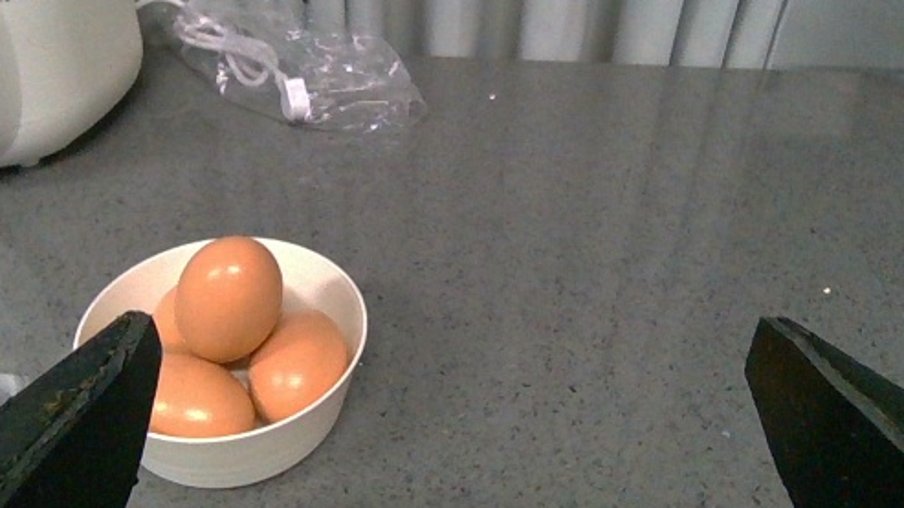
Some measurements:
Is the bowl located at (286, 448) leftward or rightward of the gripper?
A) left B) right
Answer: A
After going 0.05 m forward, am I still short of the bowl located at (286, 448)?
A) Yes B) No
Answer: A
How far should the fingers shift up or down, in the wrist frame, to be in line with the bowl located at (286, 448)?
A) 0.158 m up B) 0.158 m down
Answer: B
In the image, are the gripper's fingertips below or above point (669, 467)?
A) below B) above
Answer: B
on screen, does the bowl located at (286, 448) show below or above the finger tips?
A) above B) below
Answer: B
